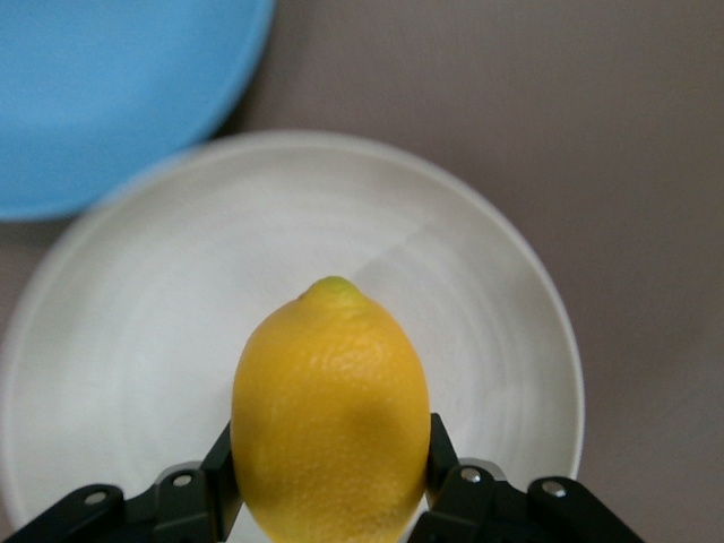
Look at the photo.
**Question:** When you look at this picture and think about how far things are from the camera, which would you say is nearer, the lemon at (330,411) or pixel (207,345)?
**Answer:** lemon at (330,411)

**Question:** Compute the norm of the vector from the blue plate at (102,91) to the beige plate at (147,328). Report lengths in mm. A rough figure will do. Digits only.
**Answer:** 99

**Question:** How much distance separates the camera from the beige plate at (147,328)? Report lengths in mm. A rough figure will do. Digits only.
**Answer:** 188

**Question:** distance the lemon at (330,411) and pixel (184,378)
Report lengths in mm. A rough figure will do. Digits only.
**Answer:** 110

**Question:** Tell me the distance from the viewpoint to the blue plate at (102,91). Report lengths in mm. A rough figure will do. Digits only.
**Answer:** 174

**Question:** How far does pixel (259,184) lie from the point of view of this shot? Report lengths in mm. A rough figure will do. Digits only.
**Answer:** 178

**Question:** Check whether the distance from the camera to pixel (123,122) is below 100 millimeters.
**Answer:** No

